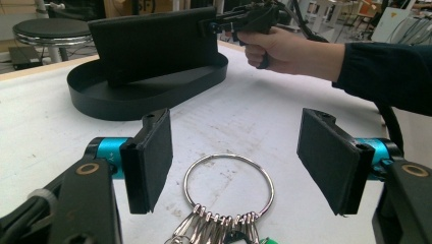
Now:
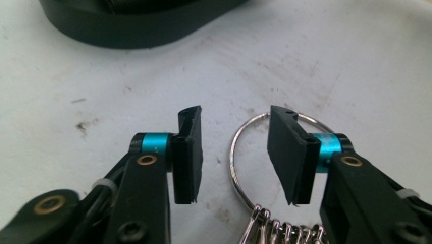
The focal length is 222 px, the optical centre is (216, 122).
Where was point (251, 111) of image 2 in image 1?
[202, 154]
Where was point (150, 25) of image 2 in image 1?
[139, 106]
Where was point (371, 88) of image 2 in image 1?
[290, 139]
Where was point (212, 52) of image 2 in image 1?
[180, 121]
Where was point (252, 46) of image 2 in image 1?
[208, 116]
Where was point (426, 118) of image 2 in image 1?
hidden
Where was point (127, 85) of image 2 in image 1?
hidden
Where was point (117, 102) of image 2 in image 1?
hidden
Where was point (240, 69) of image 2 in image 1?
[199, 130]
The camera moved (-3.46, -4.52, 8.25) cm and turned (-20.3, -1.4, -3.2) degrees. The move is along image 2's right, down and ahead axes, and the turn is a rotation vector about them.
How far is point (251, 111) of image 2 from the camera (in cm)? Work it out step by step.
In image 1: (202, 154)
Lens distortion: small
Corrected for the turn = (202, 154) rotated by (20.3, 1.4, 3.2) degrees = (208, 74)
Parallax in x = 208 - 251 = -43 px
Pixels from centre = 208 - 216 = -8 px
Depth = (focal length * move right - pixels from centre * move ahead) / parallax = (222 * (-3.46) - (-8) * 8.25) / (-43) = (-768.12 - (-66)) / (-43) = -702.12 / (-43) = 16.3 cm
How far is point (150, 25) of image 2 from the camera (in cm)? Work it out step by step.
In image 1: (139, 106)
Lens distortion: small
Corrected for the turn = (139, 106) rotated by (20.3, 1.4, 3.2) degrees = (141, 17)
Parallax in x = 141 - 150 = -9 px, too small to triangulate
Depth by eye ~ 17.3 cm
